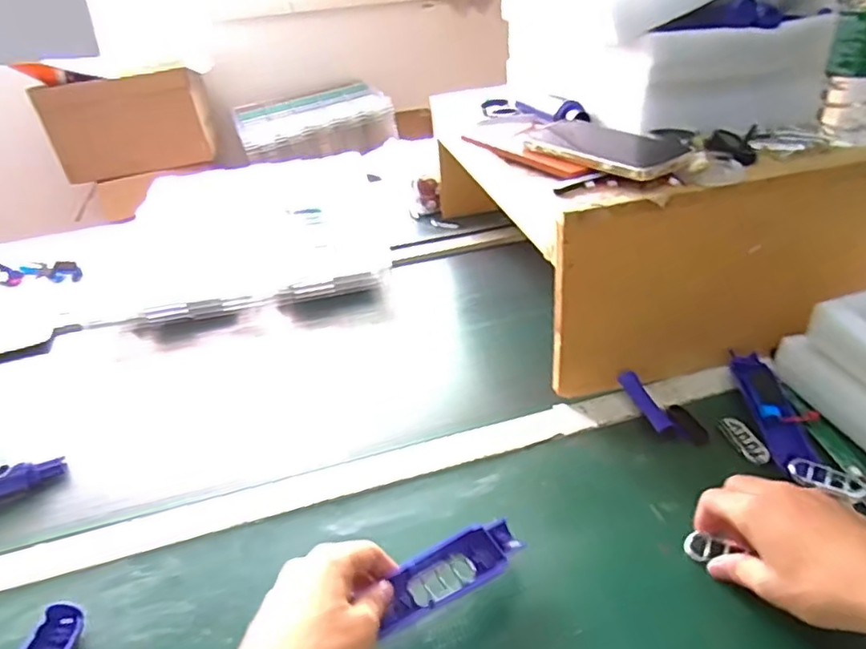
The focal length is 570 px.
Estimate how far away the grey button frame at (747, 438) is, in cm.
52.2
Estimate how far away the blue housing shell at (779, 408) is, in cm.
54.3
